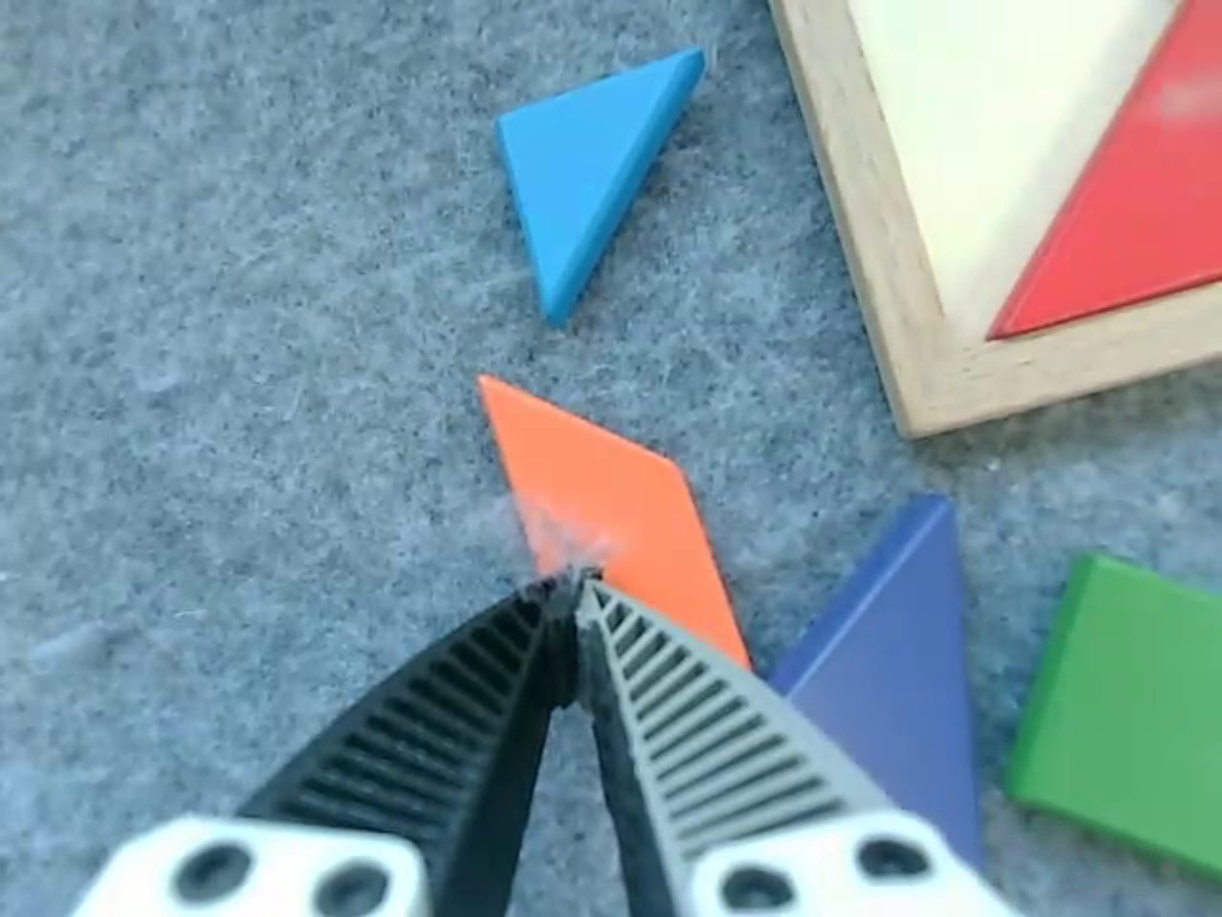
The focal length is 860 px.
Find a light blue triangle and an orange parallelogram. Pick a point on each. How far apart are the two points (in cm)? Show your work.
Light blue triangle: pixel (583, 163), depth ≈ 13.4 cm
Orange parallelogram: pixel (611, 514), depth ≈ 12.7 cm
Offset across the image ≈ 5.4 cm
Depth offset = 13.4 - 12.7 = 0.7 cm
Distance = √(offset across the image² + depth offset²) = √(5.4² + 0.7²) = 5.4 cm
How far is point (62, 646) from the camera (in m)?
0.150
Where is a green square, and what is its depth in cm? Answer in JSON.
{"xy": [1127, 709], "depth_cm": 11.4}
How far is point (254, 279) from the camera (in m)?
0.150
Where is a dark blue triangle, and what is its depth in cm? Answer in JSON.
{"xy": [888, 667], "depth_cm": 11.7}
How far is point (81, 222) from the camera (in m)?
0.157
